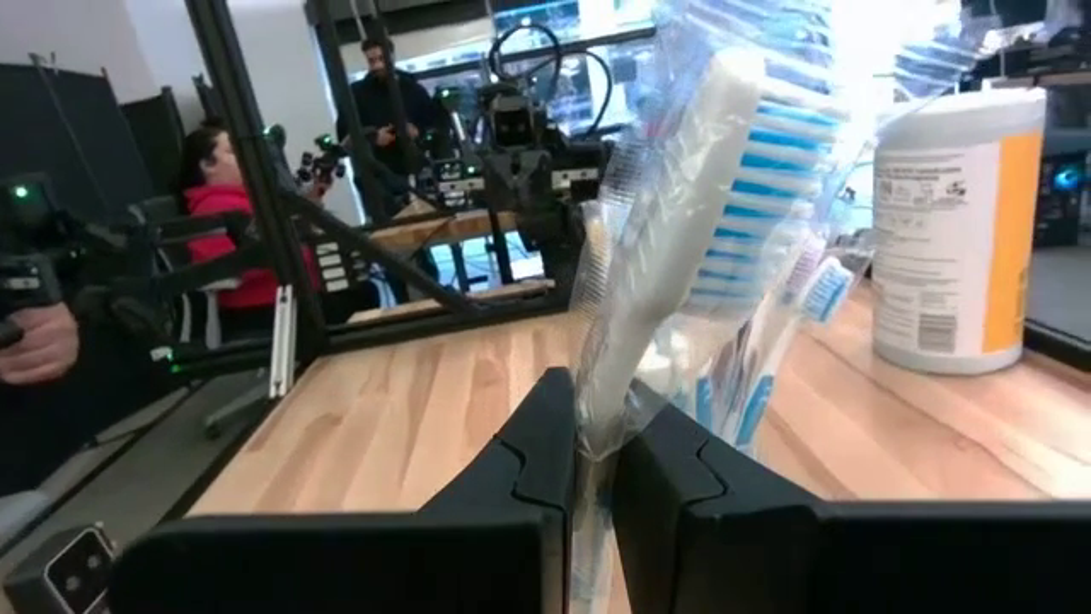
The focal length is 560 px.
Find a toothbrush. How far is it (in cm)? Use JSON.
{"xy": [728, 205], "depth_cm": 7.0}
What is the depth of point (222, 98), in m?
0.662
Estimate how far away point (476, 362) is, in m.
0.654
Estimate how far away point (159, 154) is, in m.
3.319
